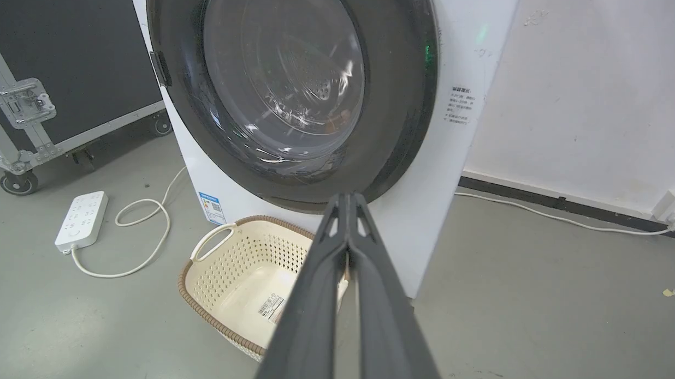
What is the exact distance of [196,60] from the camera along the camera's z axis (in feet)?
1.53

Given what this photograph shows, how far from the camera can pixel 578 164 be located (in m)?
0.78

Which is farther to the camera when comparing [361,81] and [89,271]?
[89,271]

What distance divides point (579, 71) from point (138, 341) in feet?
4.02

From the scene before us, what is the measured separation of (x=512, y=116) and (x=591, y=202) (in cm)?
38.2

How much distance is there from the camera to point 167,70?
0.47 metres

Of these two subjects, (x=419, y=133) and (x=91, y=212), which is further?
(x=91, y=212)

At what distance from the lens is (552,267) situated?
700 mm

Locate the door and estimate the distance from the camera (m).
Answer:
(399,100), 0.328 m

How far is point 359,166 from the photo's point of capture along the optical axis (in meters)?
0.41

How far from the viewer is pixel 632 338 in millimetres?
542

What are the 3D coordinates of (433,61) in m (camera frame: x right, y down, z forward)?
(0.103, -0.137, 0.282)

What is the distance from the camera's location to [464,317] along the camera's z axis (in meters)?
0.60

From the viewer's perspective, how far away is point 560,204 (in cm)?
85.6

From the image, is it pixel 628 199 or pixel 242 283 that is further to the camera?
pixel 628 199

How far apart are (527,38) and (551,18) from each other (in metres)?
0.06

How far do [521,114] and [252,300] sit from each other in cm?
89.9

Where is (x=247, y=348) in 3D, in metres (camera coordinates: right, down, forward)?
(-0.138, 0.243, 0.407)
